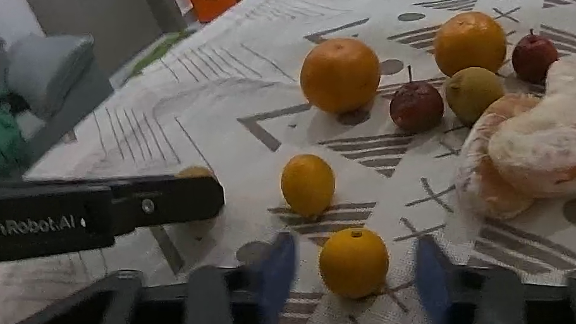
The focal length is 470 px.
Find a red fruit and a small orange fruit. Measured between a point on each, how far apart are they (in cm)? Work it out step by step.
Red fruit: at (535, 51), depth: about 22.4 cm
Small orange fruit: at (472, 40), depth: about 22.8 cm
Gap across the image: about 3.3 cm
Depth gap = 22.8 - 22.4 = 0.4 cm
Distance = sqrt(gap across the image^2 + depth gap^2) = sqrt(3.3^2 + 0.4^2) = 3.3 cm
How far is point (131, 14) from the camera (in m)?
2.534
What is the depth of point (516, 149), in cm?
16.3
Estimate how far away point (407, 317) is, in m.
0.149
